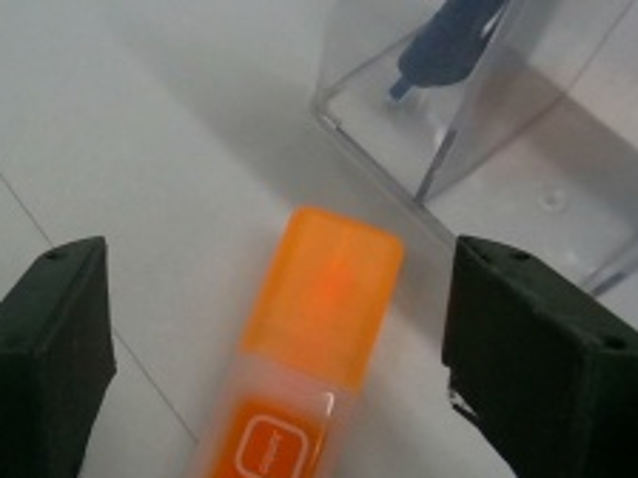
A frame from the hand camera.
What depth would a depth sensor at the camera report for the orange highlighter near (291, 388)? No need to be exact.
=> Approximately 120 millimeters.
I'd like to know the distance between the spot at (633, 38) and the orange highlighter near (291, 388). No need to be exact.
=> Approximately 149 millimeters.
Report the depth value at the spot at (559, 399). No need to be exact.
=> Approximately 75 millimeters.
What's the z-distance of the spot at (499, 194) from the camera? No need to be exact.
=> Approximately 165 millimeters.
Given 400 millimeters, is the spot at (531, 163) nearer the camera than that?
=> Yes.
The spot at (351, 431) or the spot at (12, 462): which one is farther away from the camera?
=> The spot at (351, 431).
